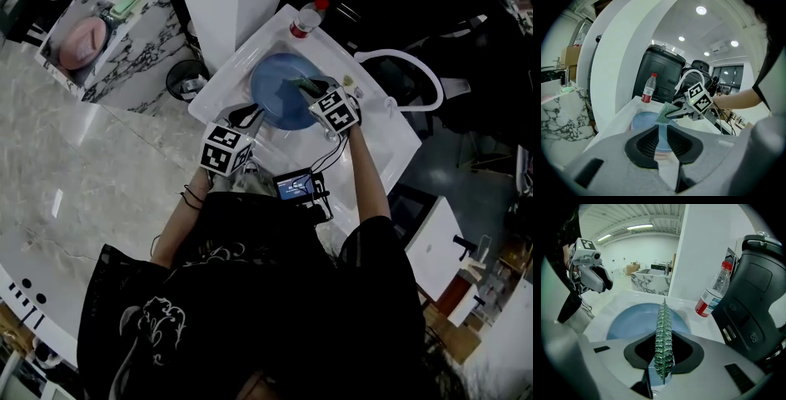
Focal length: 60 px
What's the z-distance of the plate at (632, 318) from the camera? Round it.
~7 inches

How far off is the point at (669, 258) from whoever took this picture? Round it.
~120 inches

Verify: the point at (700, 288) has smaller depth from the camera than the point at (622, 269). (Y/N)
Y

